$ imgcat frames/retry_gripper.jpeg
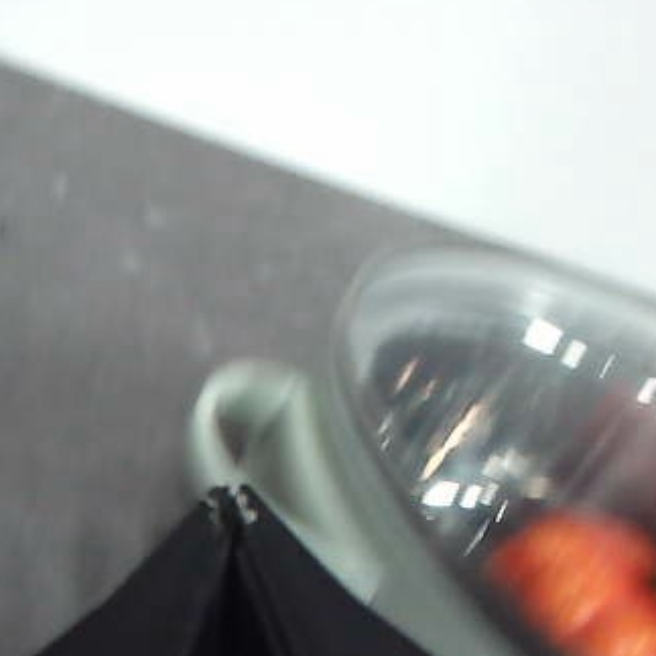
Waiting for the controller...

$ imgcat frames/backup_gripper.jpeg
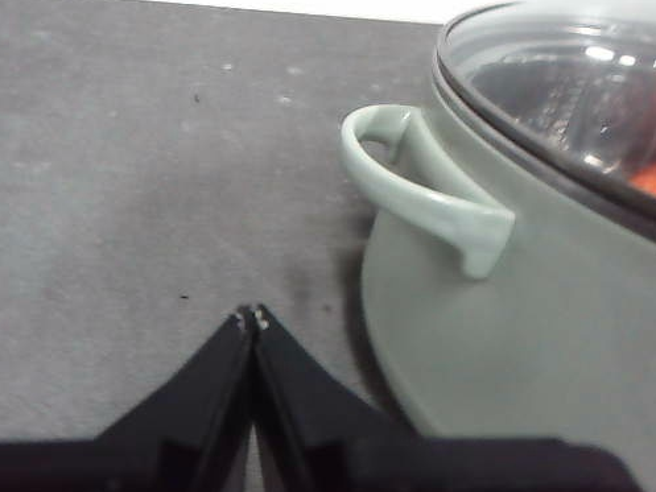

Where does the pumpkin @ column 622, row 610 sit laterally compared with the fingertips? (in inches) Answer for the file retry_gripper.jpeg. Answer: Right: 4.8 in.
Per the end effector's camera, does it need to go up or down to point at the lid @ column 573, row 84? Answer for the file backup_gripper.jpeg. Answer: Up.
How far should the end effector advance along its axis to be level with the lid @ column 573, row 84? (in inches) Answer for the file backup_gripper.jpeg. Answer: 7.5 in.
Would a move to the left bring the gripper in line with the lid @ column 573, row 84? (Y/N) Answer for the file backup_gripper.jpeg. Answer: N.
